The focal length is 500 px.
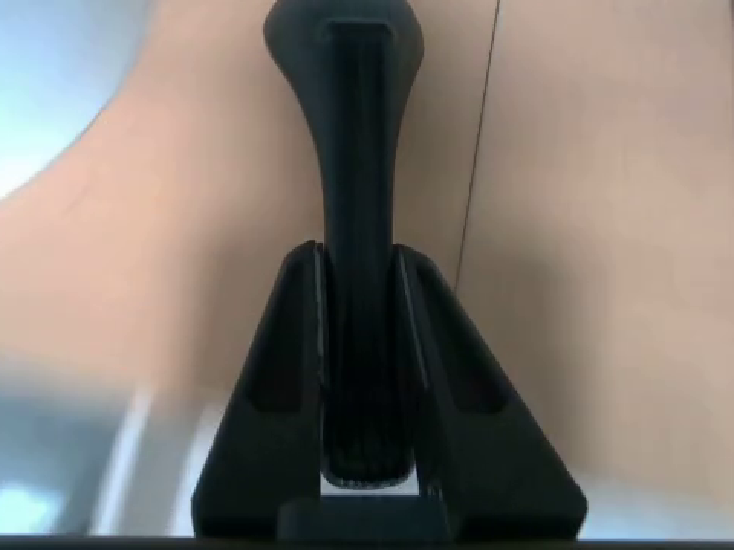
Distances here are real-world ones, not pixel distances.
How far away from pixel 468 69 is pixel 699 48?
0.248 feet

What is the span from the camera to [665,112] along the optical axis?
0.169 m

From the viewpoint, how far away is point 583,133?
0.167 metres

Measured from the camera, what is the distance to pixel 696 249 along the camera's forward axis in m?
0.157

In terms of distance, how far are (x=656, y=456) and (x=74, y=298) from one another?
0.596 ft

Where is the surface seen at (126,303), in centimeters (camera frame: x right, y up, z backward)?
(-7.8, -0.9, -15.5)

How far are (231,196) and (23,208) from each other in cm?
7.2

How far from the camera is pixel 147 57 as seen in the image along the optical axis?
172 mm

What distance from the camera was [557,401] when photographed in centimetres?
14.9

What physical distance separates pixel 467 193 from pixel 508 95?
39mm

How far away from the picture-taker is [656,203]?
0.528 feet

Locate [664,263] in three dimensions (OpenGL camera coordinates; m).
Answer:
(0.088, 0.004, -0.156)

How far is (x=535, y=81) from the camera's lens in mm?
173

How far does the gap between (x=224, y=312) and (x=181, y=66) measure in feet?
0.298

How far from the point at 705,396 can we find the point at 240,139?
0.160 meters

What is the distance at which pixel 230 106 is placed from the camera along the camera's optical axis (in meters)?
0.170

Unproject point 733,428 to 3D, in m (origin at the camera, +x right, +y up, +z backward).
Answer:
(0.100, -0.042, -0.146)

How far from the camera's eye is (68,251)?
6.26 inches
